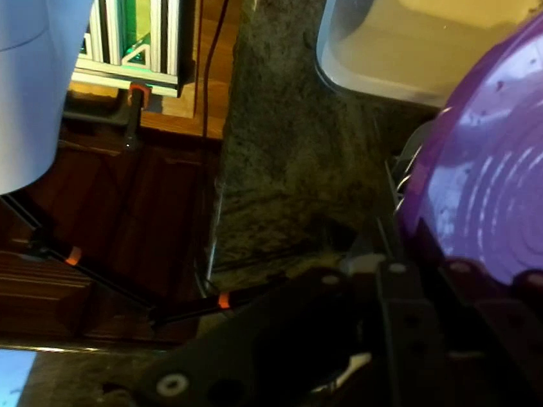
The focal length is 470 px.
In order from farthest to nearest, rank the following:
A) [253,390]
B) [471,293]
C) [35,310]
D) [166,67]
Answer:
[35,310] → [166,67] → [471,293] → [253,390]

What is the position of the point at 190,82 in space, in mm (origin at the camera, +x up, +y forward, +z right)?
(182, 725, -121)

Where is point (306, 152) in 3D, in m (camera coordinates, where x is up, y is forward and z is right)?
(0.077, 0.698, 0.053)

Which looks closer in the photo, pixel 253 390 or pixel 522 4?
pixel 253 390

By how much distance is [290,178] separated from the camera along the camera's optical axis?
2.407 ft

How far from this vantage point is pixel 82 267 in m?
0.754

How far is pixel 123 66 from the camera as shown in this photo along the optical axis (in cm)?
67.9

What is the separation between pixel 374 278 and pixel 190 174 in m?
1.604

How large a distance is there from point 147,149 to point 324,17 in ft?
4.198

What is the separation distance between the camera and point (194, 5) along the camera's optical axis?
2.093 ft

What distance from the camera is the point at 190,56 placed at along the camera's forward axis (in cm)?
68.8

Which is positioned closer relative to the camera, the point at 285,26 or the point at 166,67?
the point at 285,26

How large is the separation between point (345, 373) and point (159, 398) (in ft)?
0.182

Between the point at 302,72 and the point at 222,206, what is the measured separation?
265 mm

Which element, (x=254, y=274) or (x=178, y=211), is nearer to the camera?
(x=254, y=274)

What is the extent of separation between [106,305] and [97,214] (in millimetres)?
329

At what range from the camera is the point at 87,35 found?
0.648 m

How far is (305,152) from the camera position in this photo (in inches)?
27.50

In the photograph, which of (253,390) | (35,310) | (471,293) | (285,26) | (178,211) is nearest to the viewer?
(253,390)

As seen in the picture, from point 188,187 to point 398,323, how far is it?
5.180 feet

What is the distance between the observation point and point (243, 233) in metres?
0.818

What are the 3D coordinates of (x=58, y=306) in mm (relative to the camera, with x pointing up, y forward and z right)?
(-258, 1236, -528)

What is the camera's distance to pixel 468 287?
115 millimetres
